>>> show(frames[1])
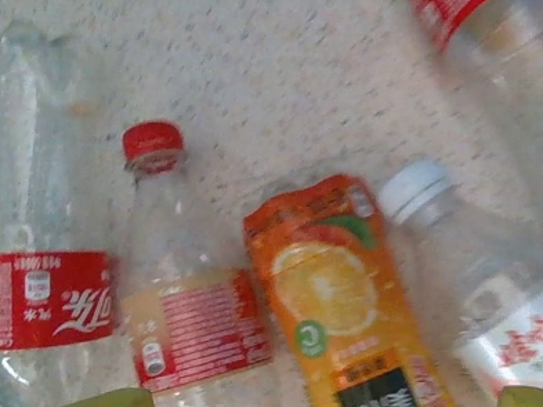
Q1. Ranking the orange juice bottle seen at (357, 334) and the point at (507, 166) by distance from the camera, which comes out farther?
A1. point at (507, 166)

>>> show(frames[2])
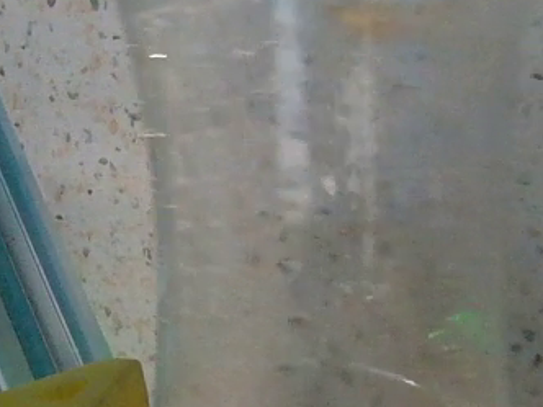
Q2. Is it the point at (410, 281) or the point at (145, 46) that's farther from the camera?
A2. point at (145, 46)

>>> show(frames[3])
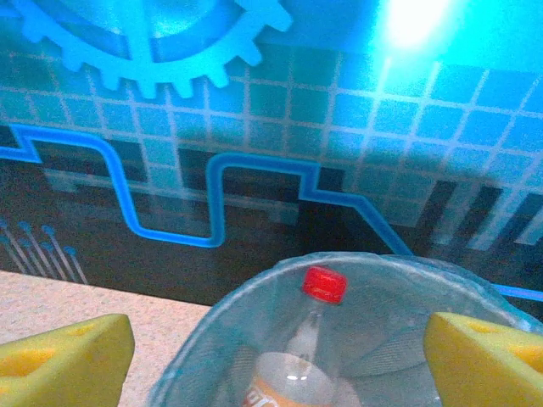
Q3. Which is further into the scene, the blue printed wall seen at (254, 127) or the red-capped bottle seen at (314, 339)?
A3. blue printed wall

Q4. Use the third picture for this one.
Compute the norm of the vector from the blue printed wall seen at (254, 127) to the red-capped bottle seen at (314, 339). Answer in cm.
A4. 19.3

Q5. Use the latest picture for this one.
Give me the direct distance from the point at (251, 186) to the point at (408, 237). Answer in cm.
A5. 18.6

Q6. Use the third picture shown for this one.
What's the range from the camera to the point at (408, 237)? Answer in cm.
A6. 37.5

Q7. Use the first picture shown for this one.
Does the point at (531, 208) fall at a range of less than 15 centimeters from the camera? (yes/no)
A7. No

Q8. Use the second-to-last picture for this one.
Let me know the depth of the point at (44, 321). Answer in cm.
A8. 20.3

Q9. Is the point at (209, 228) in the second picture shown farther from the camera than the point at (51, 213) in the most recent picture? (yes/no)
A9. No

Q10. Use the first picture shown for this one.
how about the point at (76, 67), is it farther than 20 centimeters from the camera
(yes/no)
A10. Yes

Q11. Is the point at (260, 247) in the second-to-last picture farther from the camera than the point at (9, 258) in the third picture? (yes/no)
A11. No

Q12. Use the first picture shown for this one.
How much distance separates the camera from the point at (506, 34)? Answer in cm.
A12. 21.9

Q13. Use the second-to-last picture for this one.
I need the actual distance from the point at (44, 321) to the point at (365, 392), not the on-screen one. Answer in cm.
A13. 10.8

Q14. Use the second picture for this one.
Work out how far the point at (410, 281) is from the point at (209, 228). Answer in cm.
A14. 5.0

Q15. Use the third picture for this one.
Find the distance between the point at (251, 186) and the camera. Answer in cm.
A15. 36.2

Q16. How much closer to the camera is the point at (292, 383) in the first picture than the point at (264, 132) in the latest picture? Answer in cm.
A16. 4.5

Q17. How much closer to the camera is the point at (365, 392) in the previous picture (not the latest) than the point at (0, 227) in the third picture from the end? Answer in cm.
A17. 13.1

